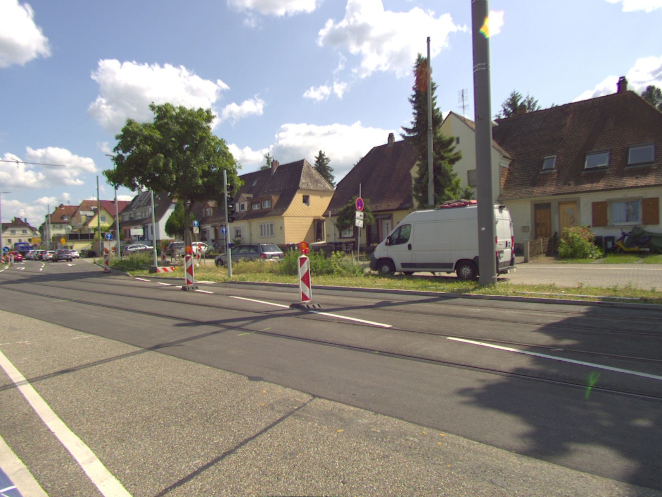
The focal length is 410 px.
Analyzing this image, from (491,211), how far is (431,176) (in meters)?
12.5

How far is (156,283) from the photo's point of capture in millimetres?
18848

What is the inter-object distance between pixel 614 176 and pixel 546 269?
9.42 metres

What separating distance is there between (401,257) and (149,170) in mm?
17908

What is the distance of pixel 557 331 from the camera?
6994mm

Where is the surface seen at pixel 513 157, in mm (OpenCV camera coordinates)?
(12054, -5898, 28430)

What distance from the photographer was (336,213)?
116 ft

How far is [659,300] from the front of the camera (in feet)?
30.0

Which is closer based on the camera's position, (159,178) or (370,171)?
(159,178)

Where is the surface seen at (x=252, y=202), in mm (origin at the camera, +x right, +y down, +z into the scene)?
(-8900, -5076, 46081)

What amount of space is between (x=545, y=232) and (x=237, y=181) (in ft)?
62.9

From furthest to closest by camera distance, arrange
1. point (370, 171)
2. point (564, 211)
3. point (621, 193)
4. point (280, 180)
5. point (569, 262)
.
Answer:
1. point (280, 180)
2. point (370, 171)
3. point (564, 211)
4. point (621, 193)
5. point (569, 262)

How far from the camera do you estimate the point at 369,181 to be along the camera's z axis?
35.5 meters

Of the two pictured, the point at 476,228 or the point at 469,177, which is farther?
the point at 469,177

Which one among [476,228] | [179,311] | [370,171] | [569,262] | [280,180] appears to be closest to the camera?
[179,311]

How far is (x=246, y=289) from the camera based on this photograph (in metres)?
14.8

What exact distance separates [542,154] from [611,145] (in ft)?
11.7

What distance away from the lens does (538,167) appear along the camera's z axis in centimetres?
2683

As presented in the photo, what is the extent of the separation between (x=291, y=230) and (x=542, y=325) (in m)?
33.8

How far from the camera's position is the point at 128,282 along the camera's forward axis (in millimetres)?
20222

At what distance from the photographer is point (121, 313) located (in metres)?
10.0

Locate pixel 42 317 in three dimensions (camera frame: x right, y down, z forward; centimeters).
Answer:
(-704, 163, 959)

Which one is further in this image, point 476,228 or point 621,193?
point 621,193
